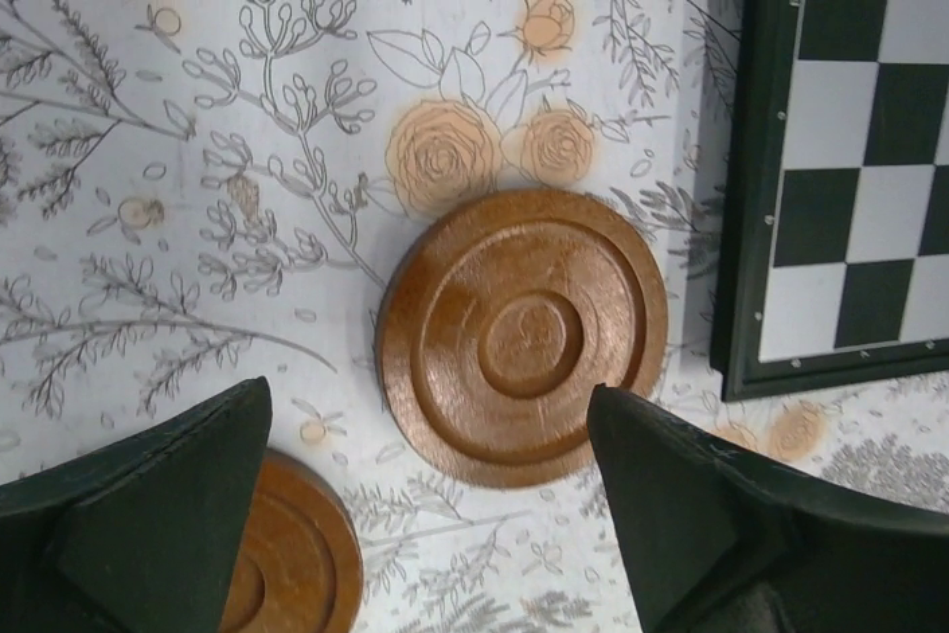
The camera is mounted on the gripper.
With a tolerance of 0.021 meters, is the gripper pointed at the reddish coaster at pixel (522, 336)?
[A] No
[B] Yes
A
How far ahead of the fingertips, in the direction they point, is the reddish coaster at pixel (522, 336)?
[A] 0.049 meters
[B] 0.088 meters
A
